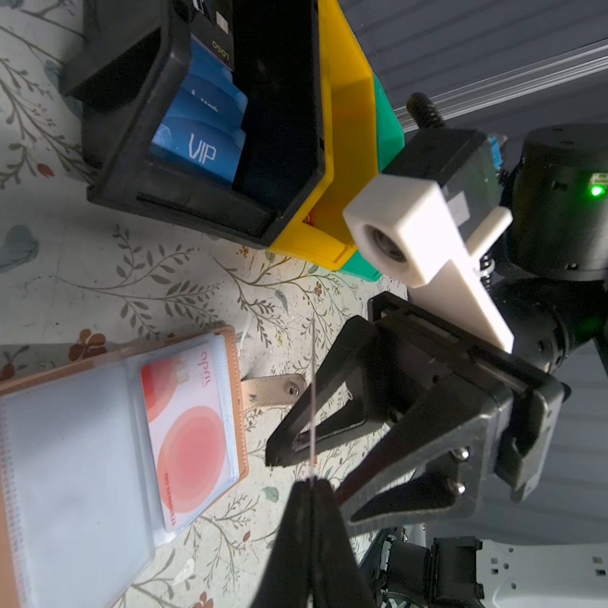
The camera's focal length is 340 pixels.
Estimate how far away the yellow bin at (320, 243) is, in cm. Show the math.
Real size: about 18.8 cm
Edges: (313, 263), (357, 42)
Apparent size = sqrt((357 - 313)^2 + (263 - 42)^2) = 225 px
Depth = focal length * real size / apparent size = 340 * 18.8 / 225 = 28.4 cm
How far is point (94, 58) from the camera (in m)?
0.14
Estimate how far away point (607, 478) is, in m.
0.60
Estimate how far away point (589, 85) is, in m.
0.63
